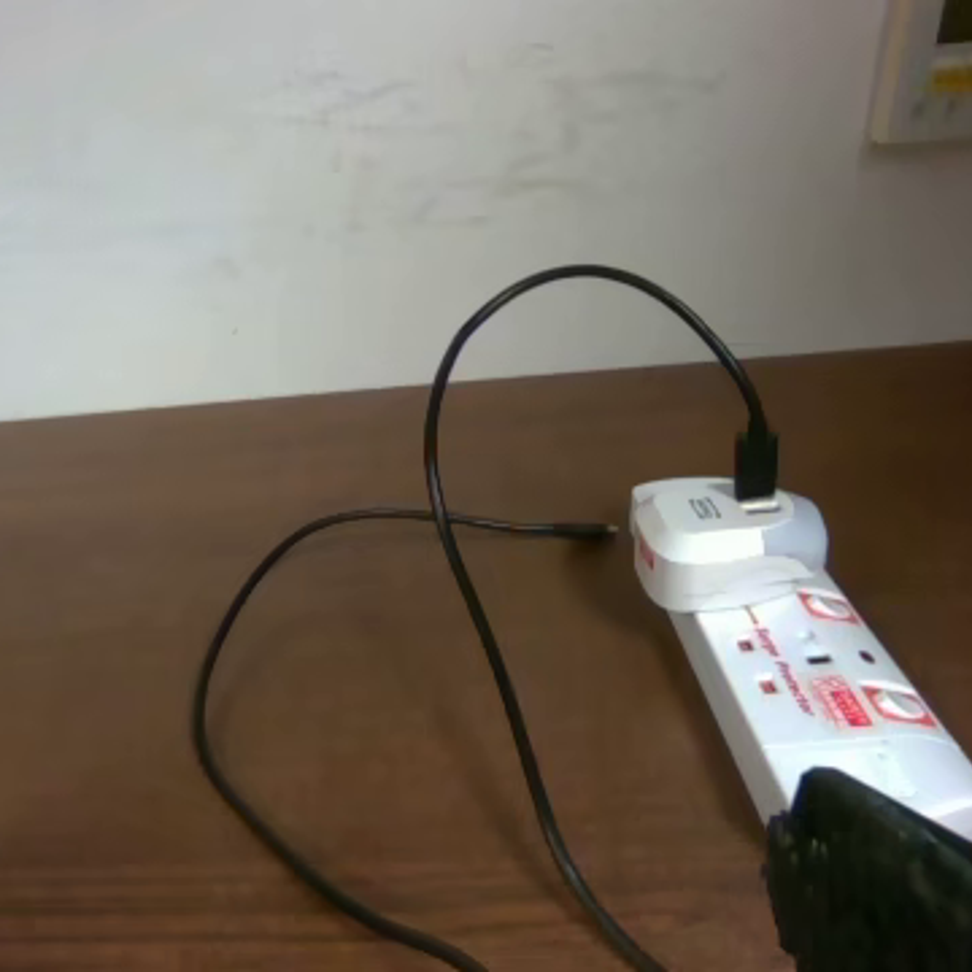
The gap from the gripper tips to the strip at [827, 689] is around 26.1 centimetres.
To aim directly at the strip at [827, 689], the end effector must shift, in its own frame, down.
